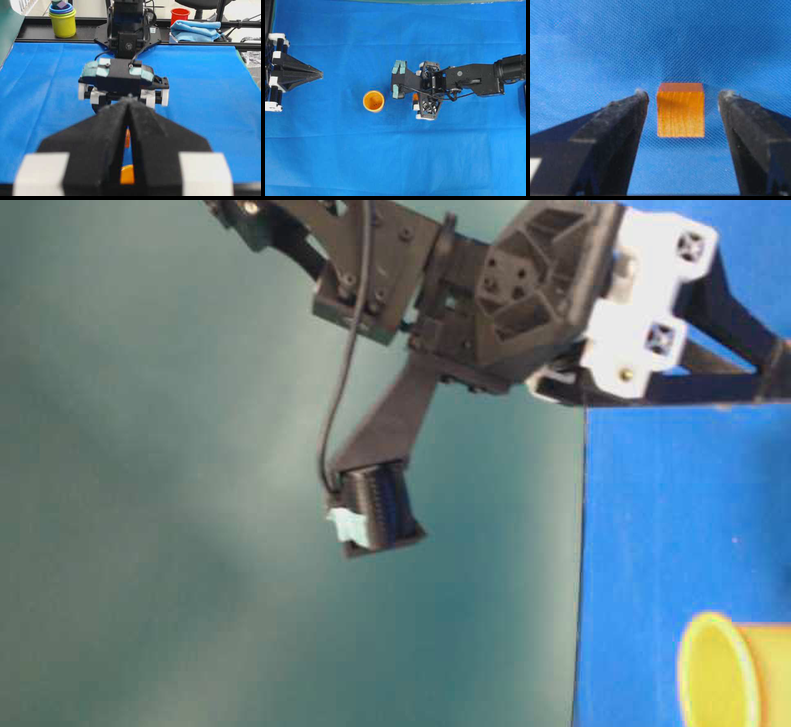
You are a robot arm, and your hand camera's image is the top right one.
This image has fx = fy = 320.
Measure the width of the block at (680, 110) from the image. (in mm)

24

